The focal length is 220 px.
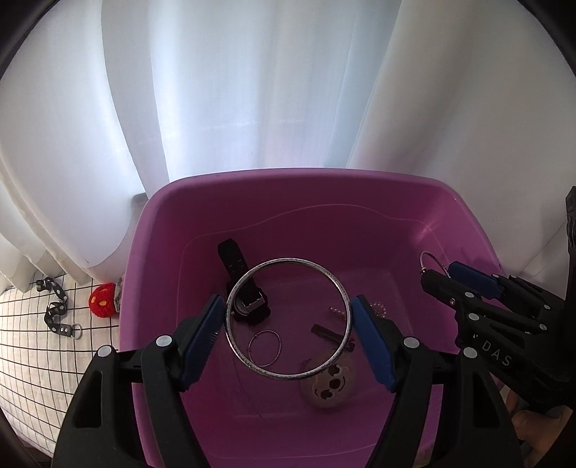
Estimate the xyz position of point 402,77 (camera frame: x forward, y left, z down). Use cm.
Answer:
(14.0, -10.4, -14.8)

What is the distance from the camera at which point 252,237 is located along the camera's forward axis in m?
0.234

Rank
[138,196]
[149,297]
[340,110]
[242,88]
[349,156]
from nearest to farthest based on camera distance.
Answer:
[149,297], [242,88], [340,110], [349,156], [138,196]

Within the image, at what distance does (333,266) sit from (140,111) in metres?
0.307

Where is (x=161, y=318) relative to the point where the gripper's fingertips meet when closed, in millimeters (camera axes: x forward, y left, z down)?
(6, 92, 22)

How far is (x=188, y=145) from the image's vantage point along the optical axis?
0.691 feet

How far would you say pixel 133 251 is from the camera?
0.414ft

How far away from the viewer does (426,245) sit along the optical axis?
0.274 meters

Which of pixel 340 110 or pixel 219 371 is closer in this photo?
pixel 340 110

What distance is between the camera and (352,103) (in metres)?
0.192

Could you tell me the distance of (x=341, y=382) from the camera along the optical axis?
21.0 cm

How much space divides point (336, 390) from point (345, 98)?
1.034ft

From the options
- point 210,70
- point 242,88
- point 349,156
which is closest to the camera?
point 210,70

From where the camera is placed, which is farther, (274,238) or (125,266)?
(125,266)

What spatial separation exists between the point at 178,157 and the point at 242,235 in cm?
11.8

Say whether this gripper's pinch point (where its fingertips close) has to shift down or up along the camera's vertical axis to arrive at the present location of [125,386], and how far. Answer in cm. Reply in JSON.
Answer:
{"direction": "down", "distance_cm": 2.2}

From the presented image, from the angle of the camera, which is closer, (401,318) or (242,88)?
(242,88)

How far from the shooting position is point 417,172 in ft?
0.730

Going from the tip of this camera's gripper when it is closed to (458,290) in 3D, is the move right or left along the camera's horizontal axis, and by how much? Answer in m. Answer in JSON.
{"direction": "right", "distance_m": 0.115}

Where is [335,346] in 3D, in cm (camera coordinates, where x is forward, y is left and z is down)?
(27.7, -6.5, 14.6)

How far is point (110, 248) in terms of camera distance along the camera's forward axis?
9.52 inches

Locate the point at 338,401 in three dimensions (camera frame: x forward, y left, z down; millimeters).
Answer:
(205, -59, 189)

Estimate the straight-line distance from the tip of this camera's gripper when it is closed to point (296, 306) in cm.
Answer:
18.2

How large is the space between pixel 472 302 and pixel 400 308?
0.238 m

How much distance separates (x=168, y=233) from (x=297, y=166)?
146 millimetres

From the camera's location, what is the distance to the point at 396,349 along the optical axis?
6.9 centimetres

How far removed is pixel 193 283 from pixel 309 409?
0.703ft
